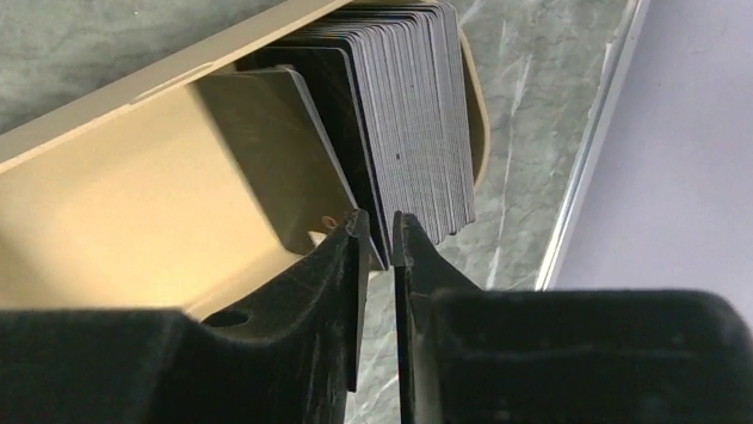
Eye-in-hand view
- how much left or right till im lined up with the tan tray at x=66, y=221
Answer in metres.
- Left: 0.112 metres.
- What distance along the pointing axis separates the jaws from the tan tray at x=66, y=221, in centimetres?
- Around 1.6 centimetres.
